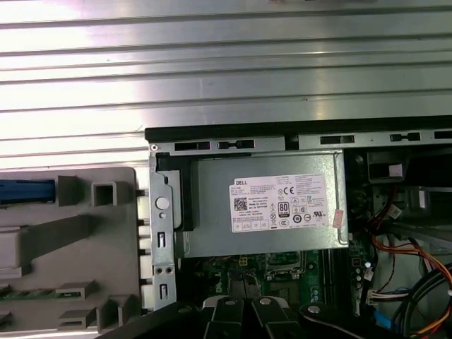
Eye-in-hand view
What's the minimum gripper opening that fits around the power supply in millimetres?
About 78 millimetres

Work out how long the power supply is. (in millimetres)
About 121 millimetres

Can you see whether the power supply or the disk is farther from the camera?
The disk

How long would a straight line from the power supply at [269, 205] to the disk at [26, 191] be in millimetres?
About 249 millimetres

